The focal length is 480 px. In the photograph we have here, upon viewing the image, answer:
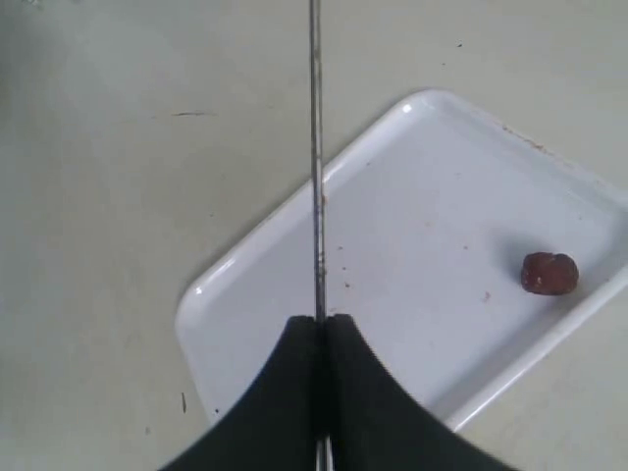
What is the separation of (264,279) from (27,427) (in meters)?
0.229

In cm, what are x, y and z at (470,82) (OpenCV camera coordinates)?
(11.5, -9.7, 35.2)

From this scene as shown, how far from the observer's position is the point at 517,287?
0.856 ft

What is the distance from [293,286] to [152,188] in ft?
0.706

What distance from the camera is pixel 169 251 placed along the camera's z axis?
414mm

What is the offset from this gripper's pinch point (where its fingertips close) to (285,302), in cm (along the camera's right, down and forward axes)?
(-2.0, 2.5, 20.7)

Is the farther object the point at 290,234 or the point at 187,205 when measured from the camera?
the point at 187,205

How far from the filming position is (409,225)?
1.024 ft

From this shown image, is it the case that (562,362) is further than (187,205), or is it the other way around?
(187,205)

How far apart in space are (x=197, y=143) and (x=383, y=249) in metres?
0.247

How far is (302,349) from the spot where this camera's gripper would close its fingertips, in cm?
2.4

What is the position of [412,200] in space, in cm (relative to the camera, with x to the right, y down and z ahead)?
(6.7, -1.0, 32.1)

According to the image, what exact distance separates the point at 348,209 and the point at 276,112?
5.80 inches

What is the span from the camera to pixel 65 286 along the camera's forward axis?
457 mm

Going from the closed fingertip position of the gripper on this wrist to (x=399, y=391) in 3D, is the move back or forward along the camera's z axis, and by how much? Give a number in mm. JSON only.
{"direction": "back", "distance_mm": 38}

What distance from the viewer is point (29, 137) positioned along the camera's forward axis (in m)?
0.676

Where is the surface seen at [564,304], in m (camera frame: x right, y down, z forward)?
(0.126, 0.044, 0.243)

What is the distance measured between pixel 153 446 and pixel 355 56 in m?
0.344

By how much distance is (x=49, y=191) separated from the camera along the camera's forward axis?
0.568 metres

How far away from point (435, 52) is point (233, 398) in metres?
0.297

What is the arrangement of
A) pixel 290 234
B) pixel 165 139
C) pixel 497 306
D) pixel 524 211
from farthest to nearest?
pixel 165 139 → pixel 290 234 → pixel 524 211 → pixel 497 306

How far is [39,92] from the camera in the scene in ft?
2.444

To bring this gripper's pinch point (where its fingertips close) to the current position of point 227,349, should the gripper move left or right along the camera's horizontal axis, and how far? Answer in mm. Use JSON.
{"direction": "left", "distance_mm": 59}

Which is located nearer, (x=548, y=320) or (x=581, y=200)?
(x=548, y=320)

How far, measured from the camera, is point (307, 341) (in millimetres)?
100

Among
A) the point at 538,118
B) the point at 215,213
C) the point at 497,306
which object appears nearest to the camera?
the point at 497,306

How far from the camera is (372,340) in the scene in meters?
0.284
